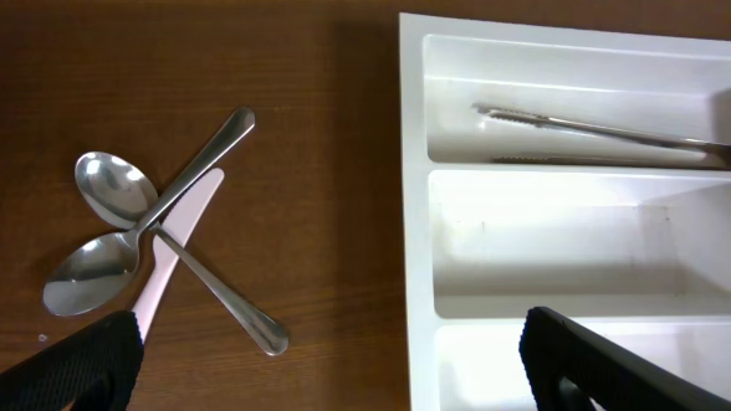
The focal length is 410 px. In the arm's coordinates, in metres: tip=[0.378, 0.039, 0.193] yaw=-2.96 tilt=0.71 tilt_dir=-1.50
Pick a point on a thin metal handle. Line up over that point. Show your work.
Thin metal handle: at (267, 334)
Where the gripper would land: (306, 304)
Offset right in the picture ≈ -0.027 m
Offset up in the picture ≈ -0.021 m
Picture right, in the arm's axes = (cos(yaw), sin(yaw)) = (cos(-2.96), sin(-2.96)) = (-0.984, -0.181)
Picture up, in the arm's axes = (-sin(yaw), cos(yaw)) = (0.181, -0.984)
Move = offset right · picture right + offset up · picture up = -0.027 · (-0.984, -0.181) + (-0.021) · (0.181, -0.984) = (0.023, 0.026) m
Goal = tip + move = (0.378, 0.039) + (0.023, 0.026) = (0.401, 0.065) m
Length of the move = √(0.023² + 0.026²) = 0.035 m
Lined up before the move (within 0.02 m)? 0.035 ≥ 0.02, so no
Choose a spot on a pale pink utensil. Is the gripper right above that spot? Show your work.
Pale pink utensil: at (182, 219)
Where the gripper would land: (306, 304)
Offset right in the picture ≈ -0.092 m
Offset up in the picture ≈ 0.059 m
Picture right, in the arm's axes = (cos(yaw), sin(yaw)) = (cos(-2.96), sin(-2.96)) = (-0.984, -0.181)
Picture up, in the arm's axes = (-sin(yaw), cos(yaw)) = (0.181, -0.984)
Move = offset right · picture right + offset up · picture up = -0.092 · (-0.984, -0.181) + 0.059 · (0.181, -0.984) = (0.101, -0.041) m
Goal = tip + move = (0.378, 0.039) + (0.101, -0.041) = (0.479, -0.002) m
Length of the move = √(0.101² + (-0.041)²) = 0.109 m
Lined up (within 0.02 m)? 0.109 ≥ 0.02, so no
